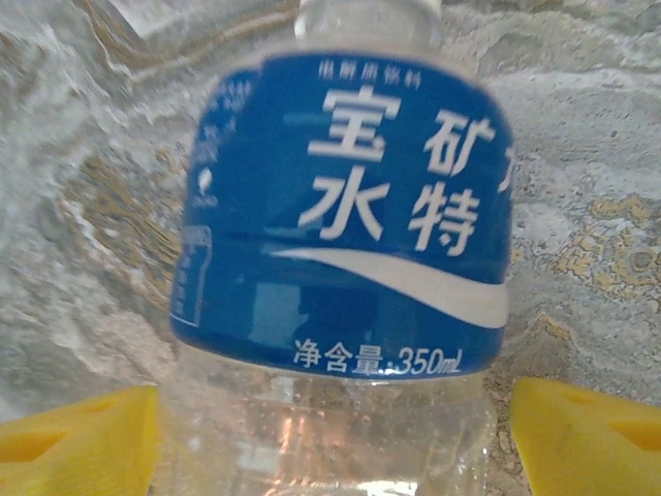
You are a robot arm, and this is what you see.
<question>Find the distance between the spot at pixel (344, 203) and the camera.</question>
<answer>5.7 centimeters</answer>
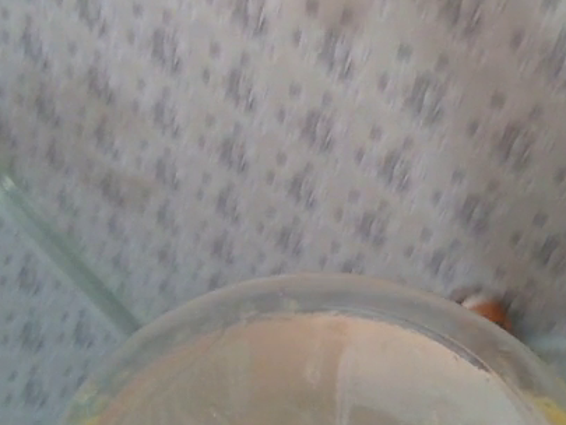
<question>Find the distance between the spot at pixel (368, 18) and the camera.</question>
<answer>44.6 centimeters</answer>
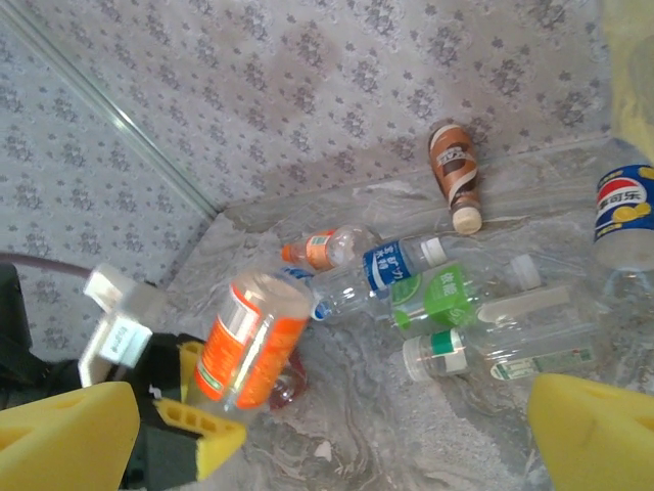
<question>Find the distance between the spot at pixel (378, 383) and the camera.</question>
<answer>42.0 centimeters</answer>
